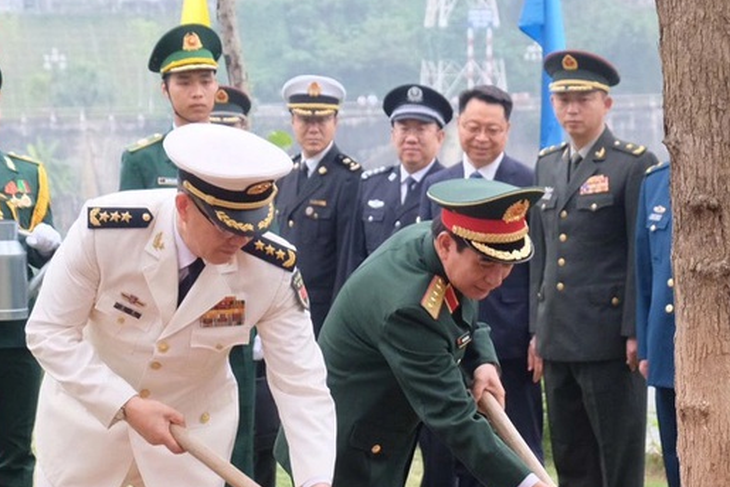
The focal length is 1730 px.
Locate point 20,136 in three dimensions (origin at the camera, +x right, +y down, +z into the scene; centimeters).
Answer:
(-932, -288, 4797)

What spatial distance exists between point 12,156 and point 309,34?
142ft

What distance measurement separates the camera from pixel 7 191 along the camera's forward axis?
25.9 feet

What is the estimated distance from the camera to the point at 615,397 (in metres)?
7.40

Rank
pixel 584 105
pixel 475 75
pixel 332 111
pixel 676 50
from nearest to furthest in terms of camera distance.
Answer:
1. pixel 676 50
2. pixel 584 105
3. pixel 332 111
4. pixel 475 75

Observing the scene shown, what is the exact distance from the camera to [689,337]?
3.12 metres

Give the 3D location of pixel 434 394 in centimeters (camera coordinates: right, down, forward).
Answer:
(19, 41, 466)

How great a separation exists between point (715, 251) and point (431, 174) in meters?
5.51

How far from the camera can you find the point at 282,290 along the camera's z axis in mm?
4847

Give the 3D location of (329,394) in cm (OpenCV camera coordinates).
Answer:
(-10, 42, 478)

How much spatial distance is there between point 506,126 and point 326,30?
1732 inches

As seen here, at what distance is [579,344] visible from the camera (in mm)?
7419

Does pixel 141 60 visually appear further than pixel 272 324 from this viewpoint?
Yes

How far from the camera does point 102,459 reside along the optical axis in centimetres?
480

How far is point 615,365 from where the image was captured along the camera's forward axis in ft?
24.3

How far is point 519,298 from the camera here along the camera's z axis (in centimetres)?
809

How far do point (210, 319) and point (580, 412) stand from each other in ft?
10.5

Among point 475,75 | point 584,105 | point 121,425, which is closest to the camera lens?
point 121,425

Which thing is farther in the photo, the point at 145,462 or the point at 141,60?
the point at 141,60

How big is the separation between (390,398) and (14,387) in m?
3.43

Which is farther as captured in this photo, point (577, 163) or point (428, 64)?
point (428, 64)

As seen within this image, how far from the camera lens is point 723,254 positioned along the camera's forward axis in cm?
304

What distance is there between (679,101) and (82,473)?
2.34 meters
